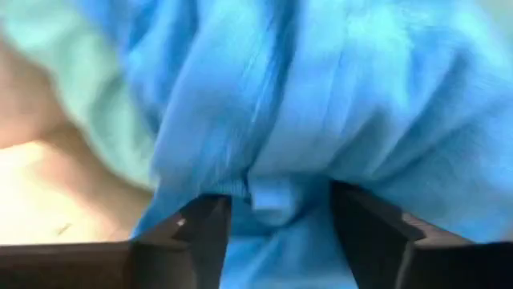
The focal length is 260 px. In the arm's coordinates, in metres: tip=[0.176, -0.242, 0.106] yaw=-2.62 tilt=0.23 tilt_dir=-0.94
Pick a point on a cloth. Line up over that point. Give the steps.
Cloth: at (272, 197)
Going straight down, the gripper lands at: (286, 190)
Error right in the image ≈ -0.006 m
Error up in the image ≈ 0.005 m, ignoring height (the point only appears below the landing spot because of the viewpoint)
Image right, in the arm's axes = (cos(yaw), sin(yaw)) = (cos(-2.62), sin(-2.62)) = (-0.867, -0.498)
Image up, in the arm's axes = (-sin(yaw), cos(yaw)) = (0.498, -0.867)
Move = error right * image right + error up * image up = -0.006 * (-0.867, -0.498) + 0.005 * (0.498, -0.867) = (0.008, -0.001) m
Goal = tip + move = (0.176, -0.242) + (0.008, -0.001) = (0.184, -0.243) m
Distance to move = sqrt(0.008^2 + (-0.001)^2) = 0.008 m
Lined up to begin with (within 0.02 m)? 0.008 < 0.02, so yes
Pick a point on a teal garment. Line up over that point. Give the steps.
Teal garment: at (321, 105)
Going straight down, the gripper lands at: (286, 190)
Error right in the image ≈ 0.007 m
Error up in the image ≈ 0.034 m
Image right, in the arm's axes = (cos(yaw), sin(yaw)) = (cos(-2.62), sin(-2.62)) = (-0.867, -0.498)
Image up, in the arm's axes = (-sin(yaw), cos(yaw)) = (0.498, -0.867)
Move = error right * image right + error up * image up = 0.007 * (-0.867, -0.498) + 0.034 * (0.498, -0.867) = (0.011, -0.033) m
Goal = tip + move = (0.176, -0.242) + (0.011, -0.033) = (0.187, -0.275) m
Distance to move = sqrt(0.011^2 + (-0.033)^2) = 0.035 m
Lined up to begin with (within 0.02 m)? 0.035 >= 0.02, so no
